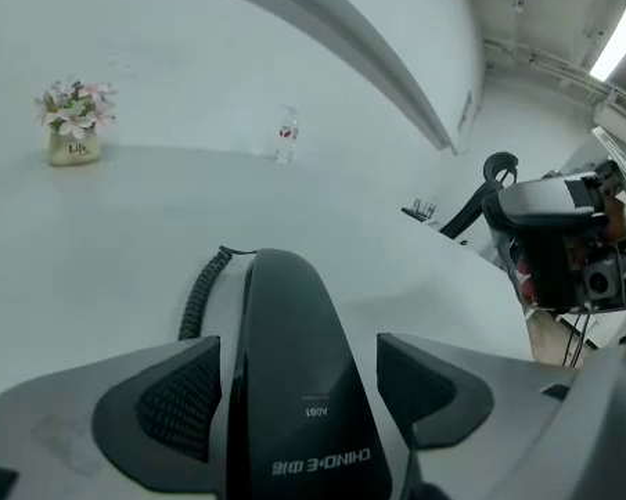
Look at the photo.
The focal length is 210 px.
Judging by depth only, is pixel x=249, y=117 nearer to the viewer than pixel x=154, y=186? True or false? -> false
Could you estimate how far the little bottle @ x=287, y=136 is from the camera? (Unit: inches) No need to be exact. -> 27 inches, roughly.
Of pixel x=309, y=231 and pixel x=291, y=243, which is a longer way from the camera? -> It would be pixel x=309, y=231.
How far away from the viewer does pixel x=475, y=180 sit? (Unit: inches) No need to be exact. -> Around 101 inches.
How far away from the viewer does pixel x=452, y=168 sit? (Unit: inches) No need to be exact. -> I'd estimate 108 inches.
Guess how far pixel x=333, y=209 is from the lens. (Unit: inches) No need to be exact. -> I'd say 18 inches.
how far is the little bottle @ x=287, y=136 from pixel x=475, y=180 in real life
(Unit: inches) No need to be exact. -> Around 125 inches, point to point.
